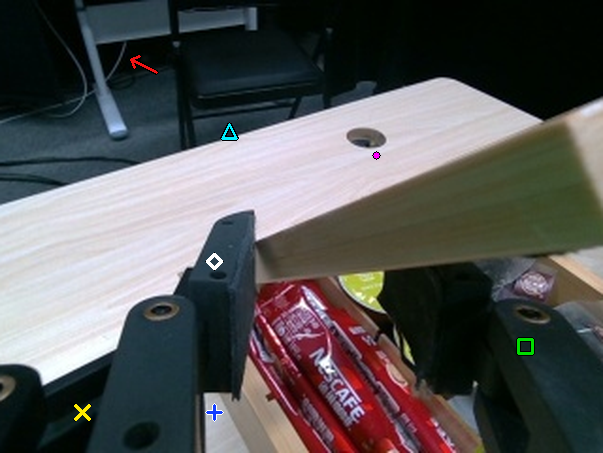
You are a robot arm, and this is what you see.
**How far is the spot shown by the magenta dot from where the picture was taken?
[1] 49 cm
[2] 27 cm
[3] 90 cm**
[1] 49 cm

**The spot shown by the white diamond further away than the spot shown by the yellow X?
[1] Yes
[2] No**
[1] Yes

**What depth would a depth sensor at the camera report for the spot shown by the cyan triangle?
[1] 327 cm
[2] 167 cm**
[2] 167 cm

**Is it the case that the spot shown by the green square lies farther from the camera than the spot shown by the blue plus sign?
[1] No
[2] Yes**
[1] No

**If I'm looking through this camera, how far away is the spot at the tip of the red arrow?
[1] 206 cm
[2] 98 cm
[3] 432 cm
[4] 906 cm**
[1] 206 cm

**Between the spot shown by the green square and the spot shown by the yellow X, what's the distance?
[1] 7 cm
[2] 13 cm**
[1] 7 cm

